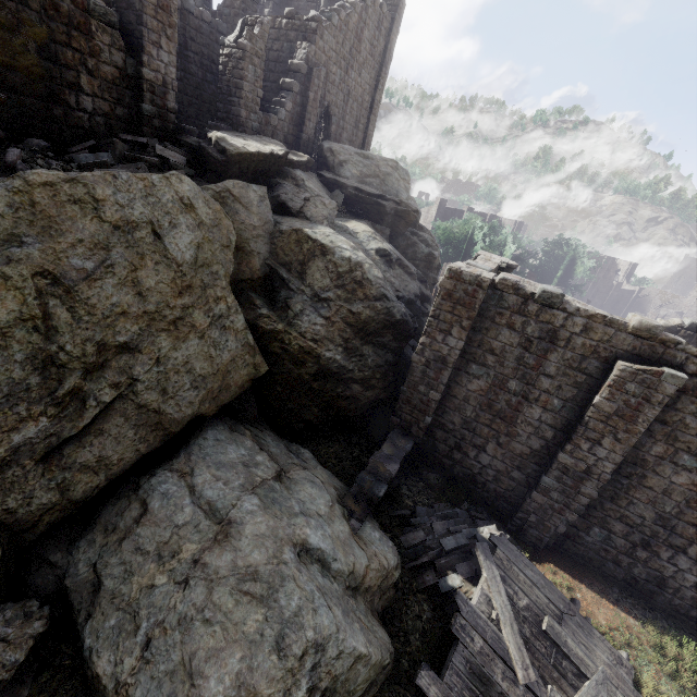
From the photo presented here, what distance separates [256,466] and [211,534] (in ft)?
6.77

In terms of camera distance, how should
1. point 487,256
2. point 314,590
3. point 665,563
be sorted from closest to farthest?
point 314,590, point 665,563, point 487,256

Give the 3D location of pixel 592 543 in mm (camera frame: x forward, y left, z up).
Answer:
(10891, -7640, -6109)

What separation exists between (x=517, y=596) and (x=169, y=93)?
18248 mm

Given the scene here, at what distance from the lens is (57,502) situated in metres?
6.71

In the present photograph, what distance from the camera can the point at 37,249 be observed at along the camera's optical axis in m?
6.59

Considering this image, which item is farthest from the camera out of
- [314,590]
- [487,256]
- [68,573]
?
[487,256]

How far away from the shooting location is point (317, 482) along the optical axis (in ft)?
30.1

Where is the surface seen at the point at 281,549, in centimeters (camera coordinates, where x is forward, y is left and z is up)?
(679, 130, -391)

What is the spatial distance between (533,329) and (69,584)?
12094mm

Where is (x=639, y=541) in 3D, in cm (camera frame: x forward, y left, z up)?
(1024, -856, -568)

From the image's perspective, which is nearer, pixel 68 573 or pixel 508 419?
pixel 68 573

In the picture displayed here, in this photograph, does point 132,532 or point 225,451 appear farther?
point 225,451

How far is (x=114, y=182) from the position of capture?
25.0ft

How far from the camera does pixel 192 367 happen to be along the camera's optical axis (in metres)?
8.80

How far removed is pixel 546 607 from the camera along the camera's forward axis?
8312mm

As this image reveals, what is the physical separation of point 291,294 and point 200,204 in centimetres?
378

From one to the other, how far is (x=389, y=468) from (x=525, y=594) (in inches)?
172

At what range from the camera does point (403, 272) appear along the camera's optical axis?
55.2ft

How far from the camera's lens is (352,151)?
21.0 meters

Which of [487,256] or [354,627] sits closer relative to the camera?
[354,627]

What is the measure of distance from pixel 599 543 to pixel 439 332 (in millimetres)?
8193

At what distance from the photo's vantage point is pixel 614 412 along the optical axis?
9.27 meters
